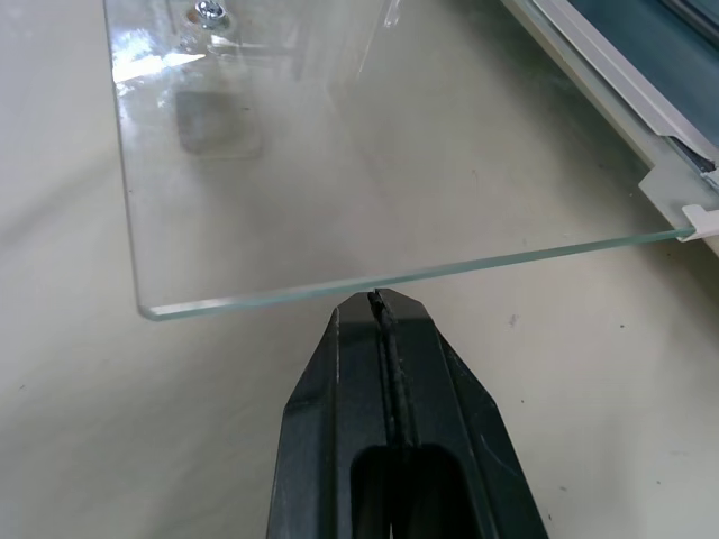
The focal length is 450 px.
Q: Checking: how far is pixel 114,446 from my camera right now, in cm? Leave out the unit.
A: 8.9
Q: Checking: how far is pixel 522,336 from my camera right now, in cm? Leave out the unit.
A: 11.9
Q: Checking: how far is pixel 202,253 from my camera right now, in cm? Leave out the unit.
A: 11.3
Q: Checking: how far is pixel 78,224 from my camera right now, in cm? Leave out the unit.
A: 11.2
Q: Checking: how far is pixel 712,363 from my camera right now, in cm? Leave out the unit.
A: 13.0
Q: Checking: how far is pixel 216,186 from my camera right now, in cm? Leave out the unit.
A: 12.6
